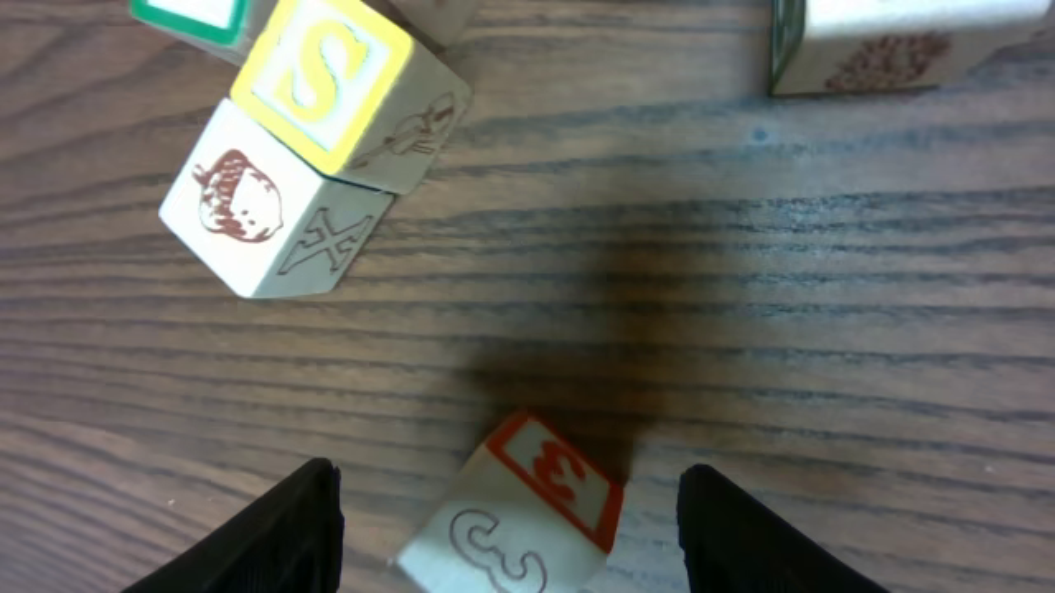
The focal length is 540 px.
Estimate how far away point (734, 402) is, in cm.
11.3
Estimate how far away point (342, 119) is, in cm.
10.1
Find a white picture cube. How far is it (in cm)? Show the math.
Pixel: (276, 223)
Opposite edges: (227, 286), (300, 161)
Apparent size = √((300 − 227)² + (286 − 161)²) = 145 px
Real size ≈ 3.0 cm
Distance = focal length × real size / apparent size = 540 × 3.0 / 145 = 11.2 cm
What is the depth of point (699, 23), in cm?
11.1
